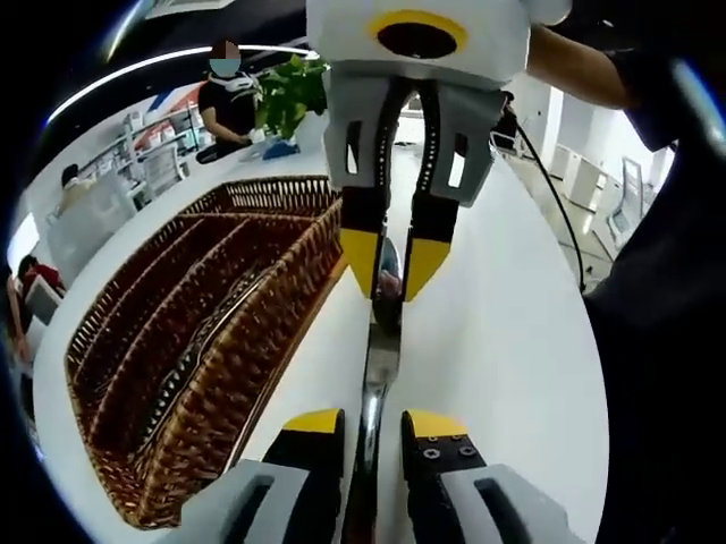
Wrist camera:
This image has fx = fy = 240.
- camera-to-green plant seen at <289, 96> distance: 413 millimeters
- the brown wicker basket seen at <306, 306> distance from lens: 176 millimeters
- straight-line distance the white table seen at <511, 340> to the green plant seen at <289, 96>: 655 millimeters
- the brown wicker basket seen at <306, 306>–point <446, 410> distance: 122 millimeters
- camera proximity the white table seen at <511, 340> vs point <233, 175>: the white table seen at <511, 340>
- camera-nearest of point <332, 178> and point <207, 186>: point <332, 178>
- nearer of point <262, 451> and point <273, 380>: point <262, 451>
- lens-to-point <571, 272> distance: 208 millimeters
